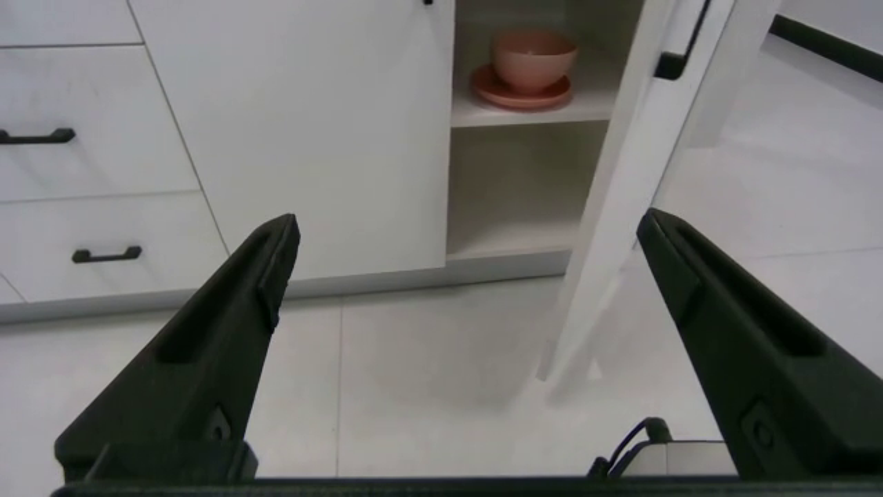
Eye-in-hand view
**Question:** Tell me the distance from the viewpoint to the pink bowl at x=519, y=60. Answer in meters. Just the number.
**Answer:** 0.690

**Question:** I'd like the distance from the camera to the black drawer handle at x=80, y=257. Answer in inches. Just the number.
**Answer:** 28.6

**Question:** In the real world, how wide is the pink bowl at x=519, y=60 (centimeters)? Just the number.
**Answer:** 12.4

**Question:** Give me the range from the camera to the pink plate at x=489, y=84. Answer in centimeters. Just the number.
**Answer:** 73.2

